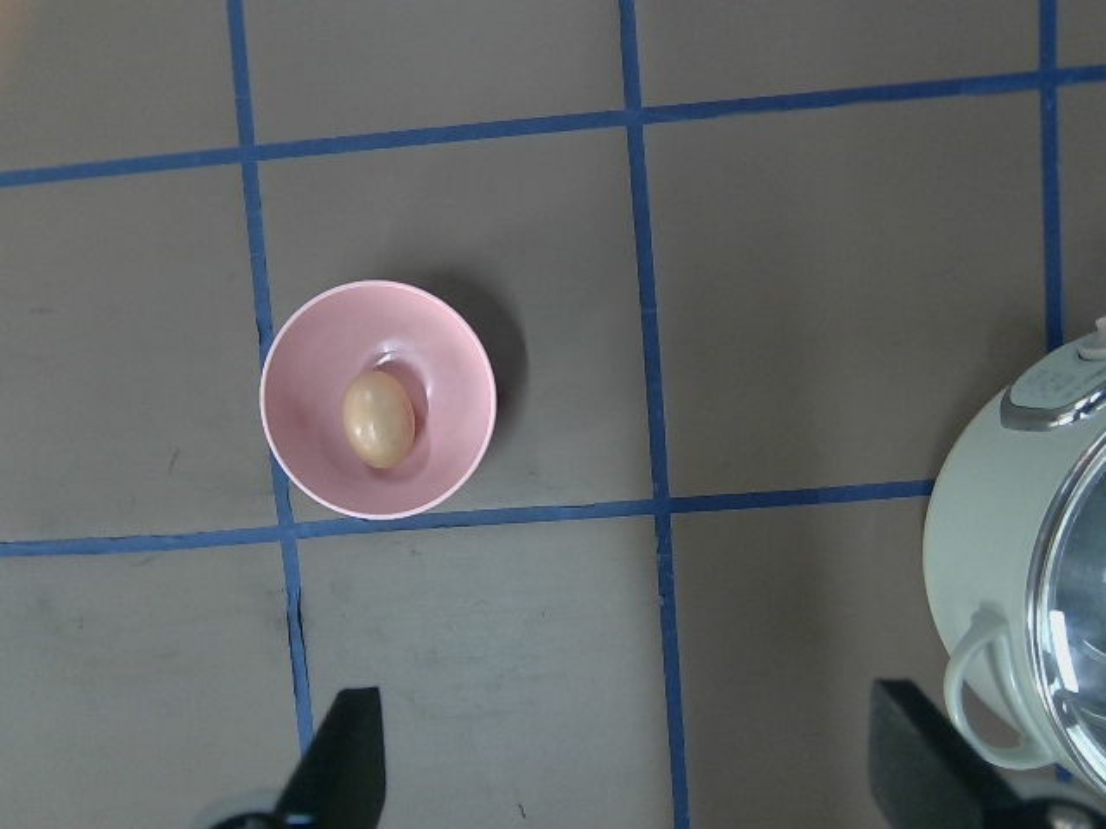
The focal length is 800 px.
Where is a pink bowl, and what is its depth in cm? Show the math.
Location: (389, 327)
Edge pixels: (260, 399), (495, 399)
Size in pixels = 495 - 260 = 235 px
Physical size: about 13.5 cm
Depth = focal length * physical size / size in pixels = 800 * 13.5 / 235 = 46.0 cm
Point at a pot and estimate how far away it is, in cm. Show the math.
Location: (1015, 518)
Edge pixels: (1014, 384), (1014, 767)
Size in pixels = 767 - 384 = 383 px
Physical size: about 19.2 cm
Depth = focal length * physical size / size in pixels = 800 * 19.2 / 383 = 40.1 cm
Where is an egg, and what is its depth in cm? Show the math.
Location: (377, 415)
Edge pixels: (378, 370), (378, 468)
Size in pixels = 468 - 370 = 98 px
Physical size: about 5.9 cm
Depth = focal length * physical size / size in pixels = 800 * 5.9 / 98 = 48.2 cm
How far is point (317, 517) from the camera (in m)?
0.516
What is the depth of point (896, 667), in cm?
50.1
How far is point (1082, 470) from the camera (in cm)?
36.0
